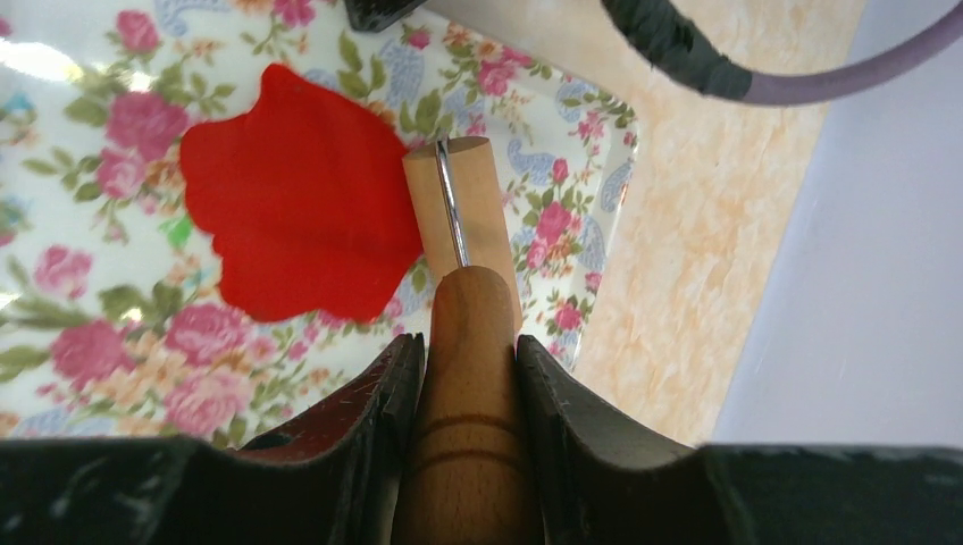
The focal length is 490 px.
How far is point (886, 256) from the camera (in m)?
0.402
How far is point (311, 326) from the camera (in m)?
0.234
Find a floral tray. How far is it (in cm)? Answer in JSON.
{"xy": [135, 358], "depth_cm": 19.9}
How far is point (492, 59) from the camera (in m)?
0.245
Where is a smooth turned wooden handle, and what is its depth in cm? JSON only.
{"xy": [466, 494], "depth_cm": 8.6}
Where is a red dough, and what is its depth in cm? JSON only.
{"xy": [299, 199], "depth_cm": 21.3}
